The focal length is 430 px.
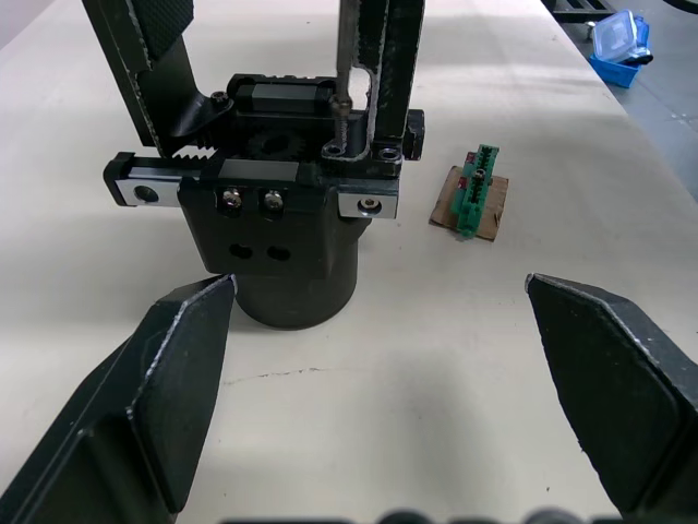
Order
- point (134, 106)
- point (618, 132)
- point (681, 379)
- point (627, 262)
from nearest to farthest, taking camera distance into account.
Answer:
1. point (681, 379)
2. point (134, 106)
3. point (627, 262)
4. point (618, 132)

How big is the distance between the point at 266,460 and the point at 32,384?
0.264ft

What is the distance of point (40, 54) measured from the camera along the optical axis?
28.2 cm

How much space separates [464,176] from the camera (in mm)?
188

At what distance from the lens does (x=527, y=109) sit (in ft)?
0.79

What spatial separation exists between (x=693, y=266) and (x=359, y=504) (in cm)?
15.6

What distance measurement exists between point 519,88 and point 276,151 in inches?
7.86

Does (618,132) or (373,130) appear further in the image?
(618,132)

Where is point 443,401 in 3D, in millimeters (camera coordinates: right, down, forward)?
(30, 43, 132)

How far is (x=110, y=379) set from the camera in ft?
0.20

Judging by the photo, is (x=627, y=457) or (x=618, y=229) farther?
(x=618, y=229)

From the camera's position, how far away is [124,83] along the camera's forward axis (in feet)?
0.31

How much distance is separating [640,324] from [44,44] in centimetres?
37.4

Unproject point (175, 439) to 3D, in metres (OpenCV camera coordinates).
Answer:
(-0.027, 0.028, 0.066)

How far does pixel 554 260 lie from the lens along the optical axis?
169 millimetres

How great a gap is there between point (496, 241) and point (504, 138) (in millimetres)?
77

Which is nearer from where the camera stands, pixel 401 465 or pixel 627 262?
pixel 401 465

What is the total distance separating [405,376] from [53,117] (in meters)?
0.24

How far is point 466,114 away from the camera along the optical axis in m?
0.24

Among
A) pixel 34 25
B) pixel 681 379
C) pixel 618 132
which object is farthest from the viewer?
pixel 34 25

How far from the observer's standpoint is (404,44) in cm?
8.8

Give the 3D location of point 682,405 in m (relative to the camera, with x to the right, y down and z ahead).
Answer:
(0.046, 0.020, 0.058)

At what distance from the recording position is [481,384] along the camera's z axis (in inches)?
5.32
